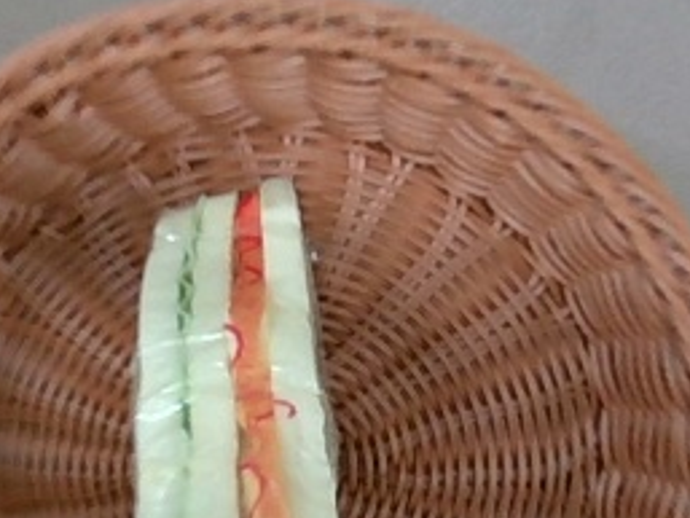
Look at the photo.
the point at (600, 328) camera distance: 0.332 m
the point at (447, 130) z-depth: 0.310 m
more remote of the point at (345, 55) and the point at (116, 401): The point at (116, 401)
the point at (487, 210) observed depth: 0.340 m
